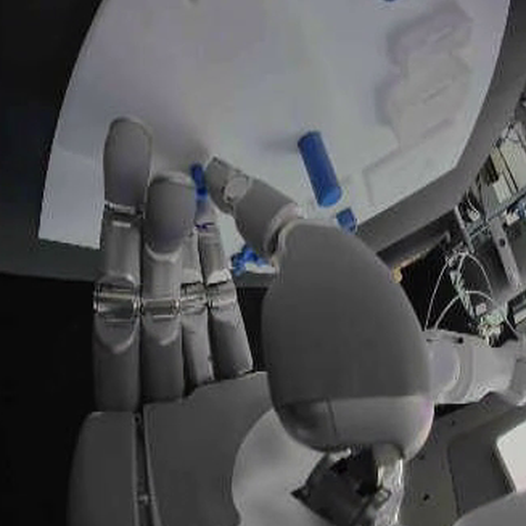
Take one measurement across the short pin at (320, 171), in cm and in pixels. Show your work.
Real span ≈ 4.3 cm
Edges: (306, 132), (332, 205)
Span in pixels = √((332 − 306)² + (205 − 132)²) = 77 px
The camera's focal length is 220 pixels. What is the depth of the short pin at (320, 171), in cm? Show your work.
Distance = focal length × real span / span in pixels = 220 × 4.3 / 77 = 12.3 cm
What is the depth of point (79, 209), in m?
0.137
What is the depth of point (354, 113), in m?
0.139
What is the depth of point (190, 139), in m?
0.127
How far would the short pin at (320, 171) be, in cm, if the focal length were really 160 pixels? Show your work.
Distance = focal length × real span / span in pixels = 160 × 4.3 / 77 = 8.9 cm
